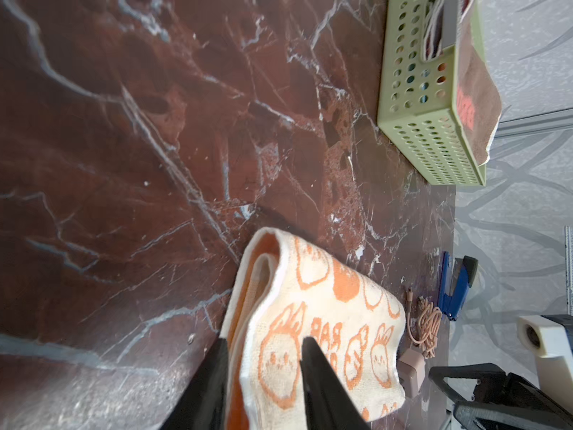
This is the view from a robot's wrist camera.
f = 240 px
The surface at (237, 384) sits 0.14 metres from the camera.
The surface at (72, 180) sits 0.09 metres from the camera.
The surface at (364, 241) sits 0.30 metres from the camera.
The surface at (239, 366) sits 0.14 metres from the camera.
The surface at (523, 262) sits 0.66 metres from the camera.
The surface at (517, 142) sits 0.71 metres from the camera.
